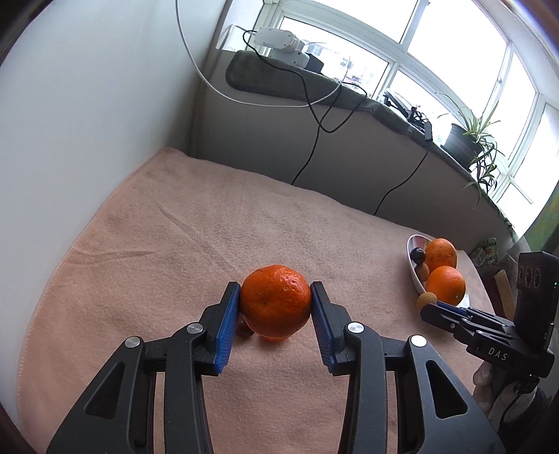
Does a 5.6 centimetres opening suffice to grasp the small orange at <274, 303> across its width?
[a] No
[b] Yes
[b] Yes

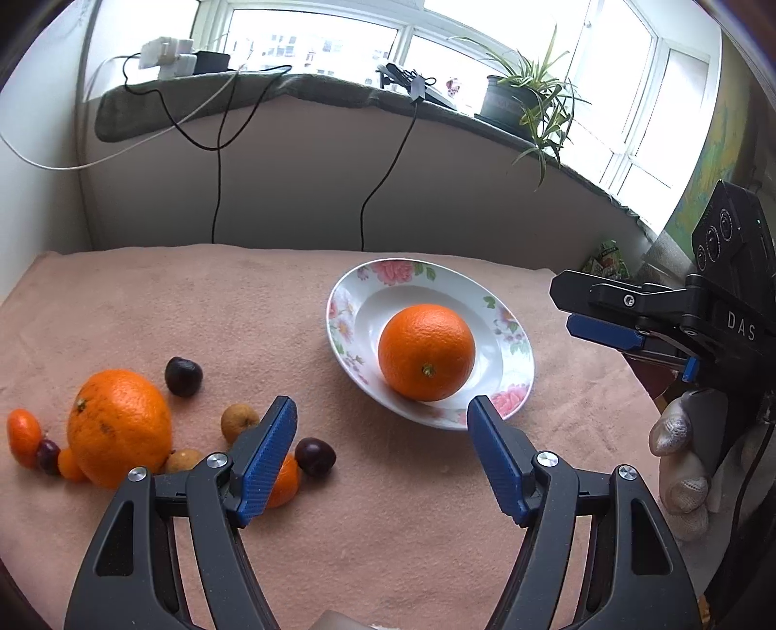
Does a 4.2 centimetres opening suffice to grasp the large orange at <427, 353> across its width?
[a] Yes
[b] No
[b] No

